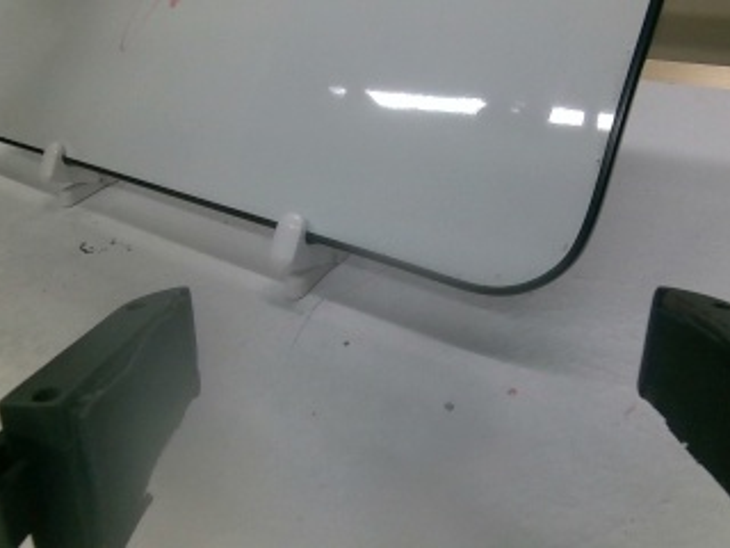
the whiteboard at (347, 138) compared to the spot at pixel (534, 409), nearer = the spot at pixel (534, 409)
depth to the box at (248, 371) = not found
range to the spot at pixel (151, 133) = 9.4 in
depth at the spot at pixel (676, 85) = 12.5 in
